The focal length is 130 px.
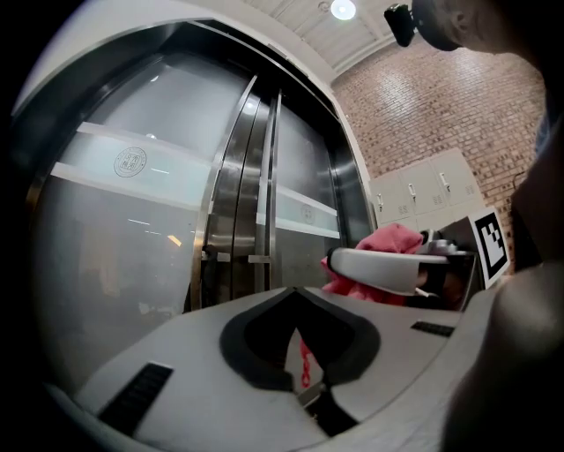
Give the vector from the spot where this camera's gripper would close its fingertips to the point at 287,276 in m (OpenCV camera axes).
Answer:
(-0.005, 0.201, 0.496)

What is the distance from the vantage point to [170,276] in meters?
0.315

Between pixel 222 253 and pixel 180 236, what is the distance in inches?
6.57

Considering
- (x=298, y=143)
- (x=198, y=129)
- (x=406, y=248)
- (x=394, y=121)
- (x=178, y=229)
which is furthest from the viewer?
(x=394, y=121)

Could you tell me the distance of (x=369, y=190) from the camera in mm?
1100

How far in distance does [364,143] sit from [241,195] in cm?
198.4

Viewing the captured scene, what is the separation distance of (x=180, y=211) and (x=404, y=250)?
54.9cm

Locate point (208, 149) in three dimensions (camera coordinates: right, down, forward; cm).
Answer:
(-33.8, -31.6, 48.0)

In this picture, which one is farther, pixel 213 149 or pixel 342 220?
pixel 342 220

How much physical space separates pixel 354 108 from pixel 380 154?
1238 millimetres

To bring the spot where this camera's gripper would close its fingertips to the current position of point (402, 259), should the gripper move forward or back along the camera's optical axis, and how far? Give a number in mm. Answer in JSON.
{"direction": "back", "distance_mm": 36}

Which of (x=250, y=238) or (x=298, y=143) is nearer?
(x=250, y=238)

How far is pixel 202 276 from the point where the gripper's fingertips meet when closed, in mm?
314

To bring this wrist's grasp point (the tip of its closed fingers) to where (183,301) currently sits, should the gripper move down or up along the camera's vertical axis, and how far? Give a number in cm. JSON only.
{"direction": "down", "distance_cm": 19.1}

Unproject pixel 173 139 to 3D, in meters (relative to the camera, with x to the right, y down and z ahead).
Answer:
(-0.457, -0.334, 0.383)

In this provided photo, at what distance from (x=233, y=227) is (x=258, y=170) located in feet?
1.024

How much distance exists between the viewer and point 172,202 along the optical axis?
36.3 centimetres

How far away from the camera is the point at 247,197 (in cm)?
54.5

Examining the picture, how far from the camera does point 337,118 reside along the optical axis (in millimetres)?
1238

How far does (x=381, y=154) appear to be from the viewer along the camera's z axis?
1397 millimetres

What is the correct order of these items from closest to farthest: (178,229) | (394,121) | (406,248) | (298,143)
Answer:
(406,248) → (178,229) → (298,143) → (394,121)

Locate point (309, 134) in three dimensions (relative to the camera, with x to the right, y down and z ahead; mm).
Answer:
(215, -843, 1121)

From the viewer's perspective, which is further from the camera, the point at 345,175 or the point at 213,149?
the point at 345,175

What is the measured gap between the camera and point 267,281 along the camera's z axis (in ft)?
1.434

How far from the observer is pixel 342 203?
109.4 cm

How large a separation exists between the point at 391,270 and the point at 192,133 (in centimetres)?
73.8

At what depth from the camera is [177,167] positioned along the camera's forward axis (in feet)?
1.276
